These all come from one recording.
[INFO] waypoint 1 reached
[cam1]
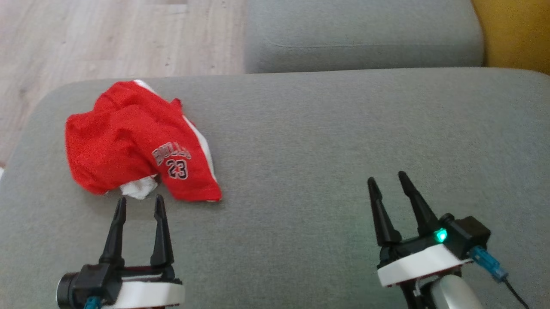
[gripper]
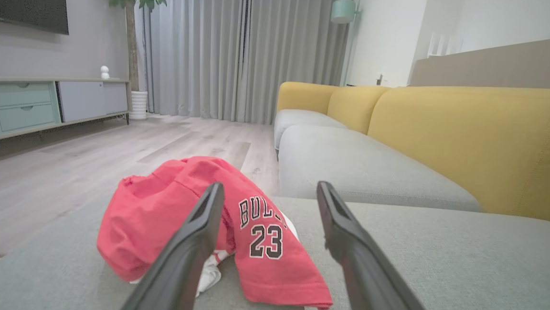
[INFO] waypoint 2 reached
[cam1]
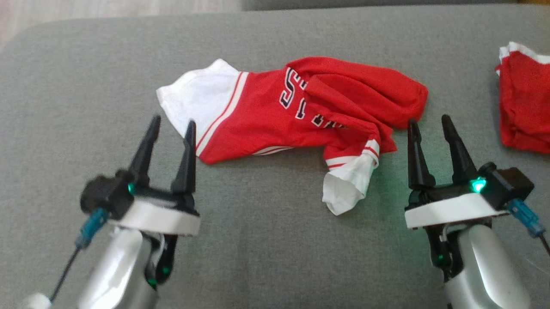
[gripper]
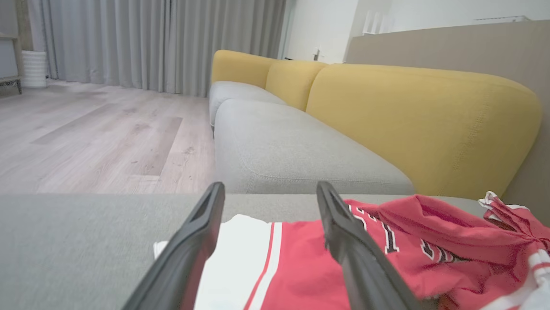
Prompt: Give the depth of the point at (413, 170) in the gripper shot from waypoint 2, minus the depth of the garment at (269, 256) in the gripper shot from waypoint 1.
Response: 1.9 feet.

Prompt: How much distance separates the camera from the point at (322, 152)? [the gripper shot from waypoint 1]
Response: 3.0 feet.

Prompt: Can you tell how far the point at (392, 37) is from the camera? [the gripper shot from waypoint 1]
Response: 7.0 feet.

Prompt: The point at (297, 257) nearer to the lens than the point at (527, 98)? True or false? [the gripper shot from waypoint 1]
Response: True.

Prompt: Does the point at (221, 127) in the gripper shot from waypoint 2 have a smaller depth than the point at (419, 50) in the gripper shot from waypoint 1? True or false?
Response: True.

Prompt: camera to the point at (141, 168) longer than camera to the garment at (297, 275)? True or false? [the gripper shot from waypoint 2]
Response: True.

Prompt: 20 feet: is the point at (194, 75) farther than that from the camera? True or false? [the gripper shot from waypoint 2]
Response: False.

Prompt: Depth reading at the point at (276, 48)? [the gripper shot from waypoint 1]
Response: 11.4 feet.

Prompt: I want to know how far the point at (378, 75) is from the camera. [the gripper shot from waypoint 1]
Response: 7.6 feet.

